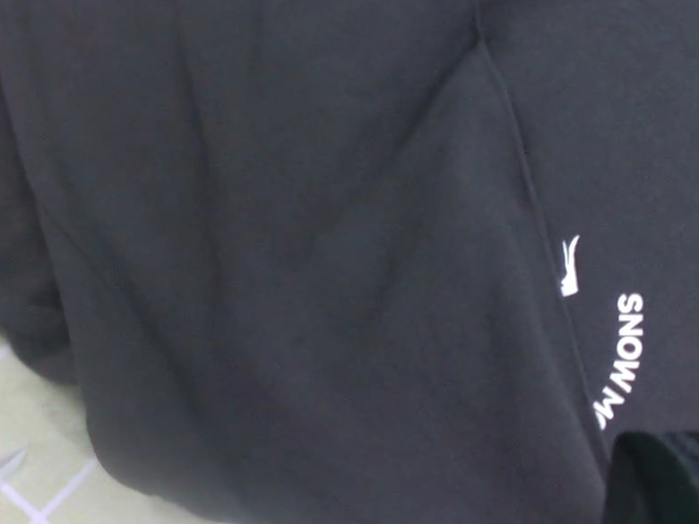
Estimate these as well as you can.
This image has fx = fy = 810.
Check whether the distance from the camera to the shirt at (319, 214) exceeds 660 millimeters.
No.

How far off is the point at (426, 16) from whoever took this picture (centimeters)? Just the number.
28.2

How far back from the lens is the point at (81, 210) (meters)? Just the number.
0.275

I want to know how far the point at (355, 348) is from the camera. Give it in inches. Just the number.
10.7

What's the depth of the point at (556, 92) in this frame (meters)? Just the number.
0.299

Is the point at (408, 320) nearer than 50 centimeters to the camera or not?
Yes.

